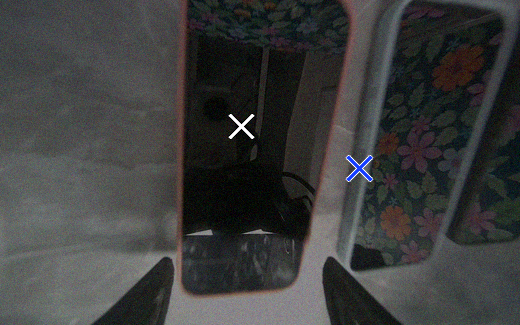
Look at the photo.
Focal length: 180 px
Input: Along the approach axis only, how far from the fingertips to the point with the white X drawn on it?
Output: 3.1 cm
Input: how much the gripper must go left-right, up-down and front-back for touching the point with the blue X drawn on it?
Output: right: 6.8 cm, up: 3.6 cm and forward: 3.5 cm
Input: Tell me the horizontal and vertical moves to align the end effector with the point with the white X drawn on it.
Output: left: 0.3 cm and up: 6.2 cm
